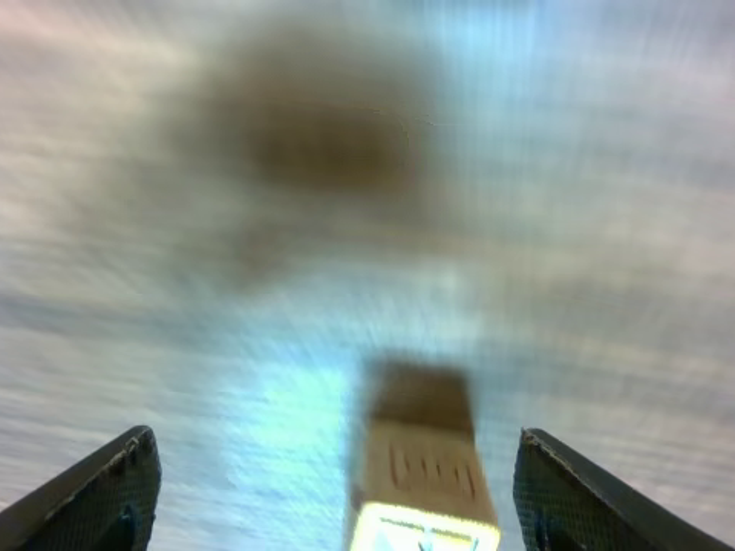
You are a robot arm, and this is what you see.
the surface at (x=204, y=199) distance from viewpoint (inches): 4.5
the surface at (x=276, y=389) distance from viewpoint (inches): 5.1
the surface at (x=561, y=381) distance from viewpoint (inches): 5.1
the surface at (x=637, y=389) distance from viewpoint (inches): 5.1
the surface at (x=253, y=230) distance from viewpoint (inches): 4.6
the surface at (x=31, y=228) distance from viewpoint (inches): 4.6
